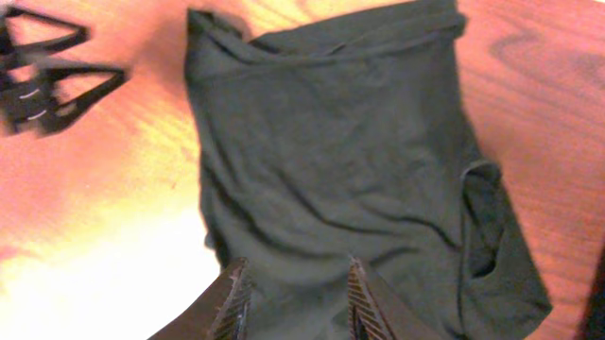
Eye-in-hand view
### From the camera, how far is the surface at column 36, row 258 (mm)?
377 mm

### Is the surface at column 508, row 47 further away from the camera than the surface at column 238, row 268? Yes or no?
yes

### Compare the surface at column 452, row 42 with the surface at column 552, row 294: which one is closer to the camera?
the surface at column 552, row 294

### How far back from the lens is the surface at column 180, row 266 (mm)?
351 mm

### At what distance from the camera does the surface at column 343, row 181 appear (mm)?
342 mm

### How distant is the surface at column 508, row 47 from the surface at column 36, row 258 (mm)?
614 mm

